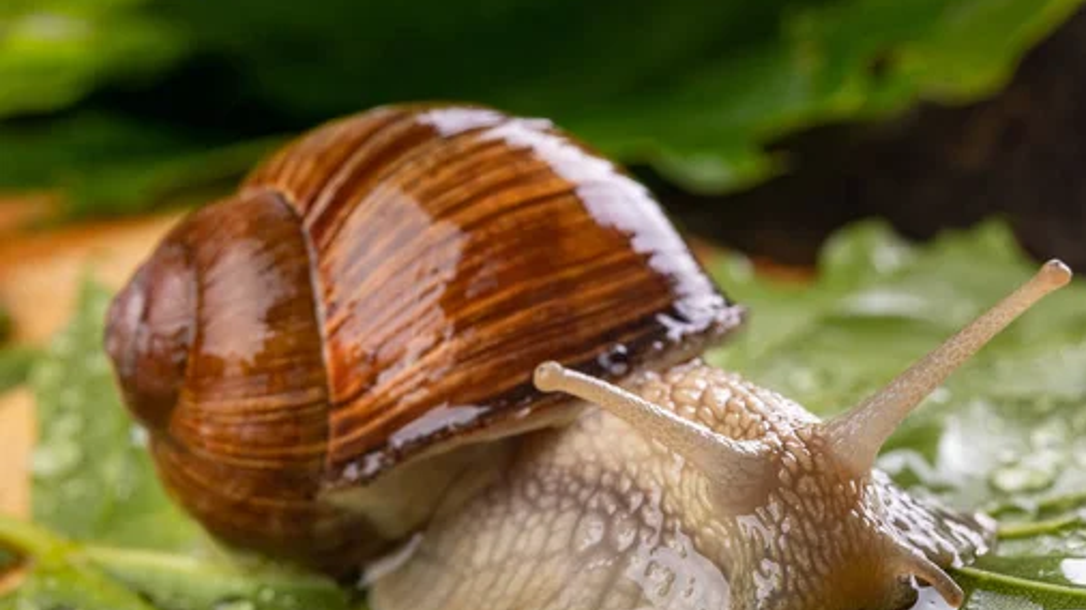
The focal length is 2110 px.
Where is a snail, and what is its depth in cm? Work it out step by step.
Pixel: (509, 407)
Edge pixels: (140, 269), (973, 553)
Apparent span = √((973 - 140)² + (553 - 269)²) = 880 px
True span ≈ 5.5 cm
Distance from the camera = focal length · true span / apparent span = 2110 · 5.5 / 880 = 13.2 cm
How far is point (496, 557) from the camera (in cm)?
13.4
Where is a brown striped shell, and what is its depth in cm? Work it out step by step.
Pixel: (389, 321)
Edge pixels: (144, 424), (659, 209)
Apparent span = √((659 - 144)² + (424 - 209)²) = 558 px
True span ≈ 3.5 cm
Distance from the camera = focal length · true span / apparent span = 2110 · 3.5 / 558 = 13.2 cm
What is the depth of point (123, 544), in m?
0.153
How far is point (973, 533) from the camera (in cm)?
12.8
